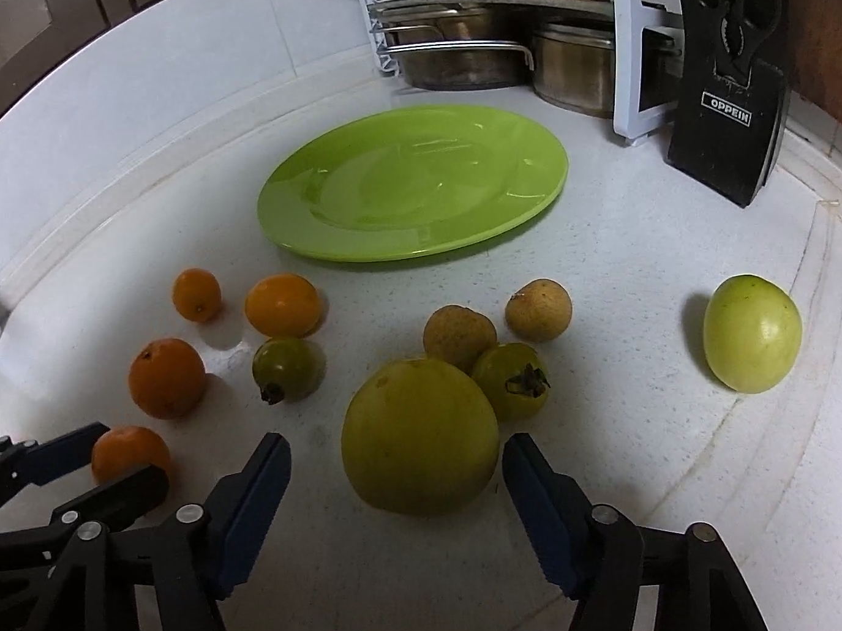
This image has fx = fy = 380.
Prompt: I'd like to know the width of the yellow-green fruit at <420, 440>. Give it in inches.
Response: 1.8 inches

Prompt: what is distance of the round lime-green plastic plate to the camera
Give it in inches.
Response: 9.9 inches

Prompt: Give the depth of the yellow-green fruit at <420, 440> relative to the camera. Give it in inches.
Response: 3.8 inches

